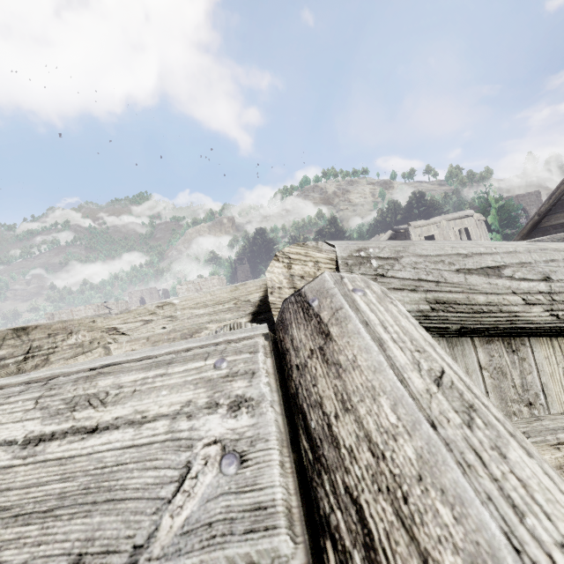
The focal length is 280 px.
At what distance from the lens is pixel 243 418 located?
0.66 meters

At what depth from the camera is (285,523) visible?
471 mm

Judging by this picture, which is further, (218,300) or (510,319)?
(218,300)

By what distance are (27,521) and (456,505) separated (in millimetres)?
755

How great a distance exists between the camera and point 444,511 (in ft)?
1.20

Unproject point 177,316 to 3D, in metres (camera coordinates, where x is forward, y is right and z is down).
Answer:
(3.39, -1.25, 0.42)

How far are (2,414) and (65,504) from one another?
1.44 feet

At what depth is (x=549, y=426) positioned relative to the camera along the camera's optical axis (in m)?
1.10

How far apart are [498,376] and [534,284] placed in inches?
15.7

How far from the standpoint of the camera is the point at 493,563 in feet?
1.03

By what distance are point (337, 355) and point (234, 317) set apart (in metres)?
2.86

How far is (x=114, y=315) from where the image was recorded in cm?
338

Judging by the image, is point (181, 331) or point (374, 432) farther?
point (181, 331)

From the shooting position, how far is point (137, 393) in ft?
2.56

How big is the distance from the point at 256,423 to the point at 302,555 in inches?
9.7

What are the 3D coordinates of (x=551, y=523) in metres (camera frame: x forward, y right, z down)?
(0.34, 0.32, 0.29)

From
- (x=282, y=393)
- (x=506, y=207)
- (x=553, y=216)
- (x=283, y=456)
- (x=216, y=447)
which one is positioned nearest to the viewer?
(x=283, y=456)

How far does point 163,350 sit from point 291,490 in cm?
60

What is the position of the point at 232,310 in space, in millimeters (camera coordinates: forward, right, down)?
(3391, -599, 344)

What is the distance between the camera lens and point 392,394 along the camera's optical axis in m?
0.51

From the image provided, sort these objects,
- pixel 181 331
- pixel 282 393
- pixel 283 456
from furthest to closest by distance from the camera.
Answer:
pixel 181 331 → pixel 282 393 → pixel 283 456

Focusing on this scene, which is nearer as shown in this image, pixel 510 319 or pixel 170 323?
pixel 510 319

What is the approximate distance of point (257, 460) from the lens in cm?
57
